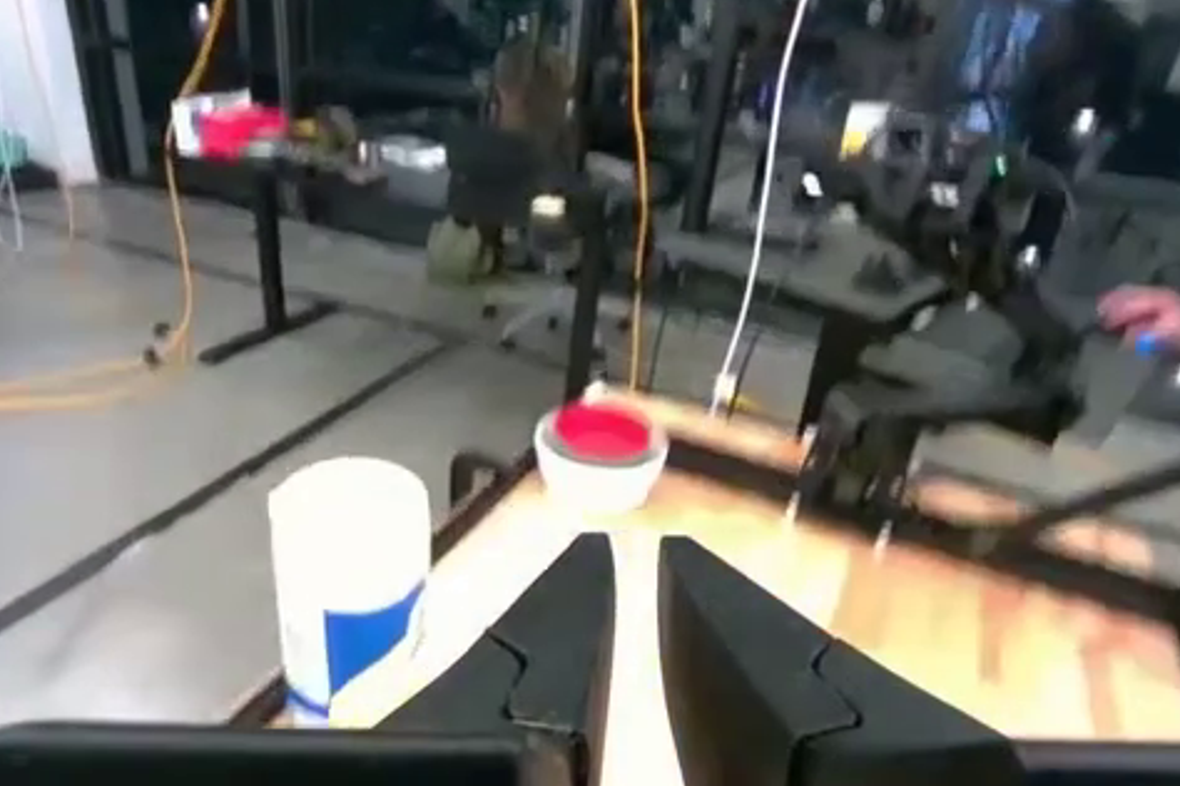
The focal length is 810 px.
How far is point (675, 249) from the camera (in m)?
1.467
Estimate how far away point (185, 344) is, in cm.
316.9
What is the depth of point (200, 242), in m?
4.215
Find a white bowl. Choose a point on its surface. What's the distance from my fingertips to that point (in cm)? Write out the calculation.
Where the fingertips would meet: pixel (629, 569), depth ≈ 11.0 cm
White bowl: pixel (593, 486), depth ≈ 92.5 cm
Forward = object depth - fingertip depth = 92.5 - 11.0 = 81.5 cm
Right of the fingertips ≈ 3.4 cm
Down from the fingertips ≈ 4.7 cm
Total distance = √(forward² + right² + down²) = √(81.5² + 3.4² + 4.7²) = 81.7 cm
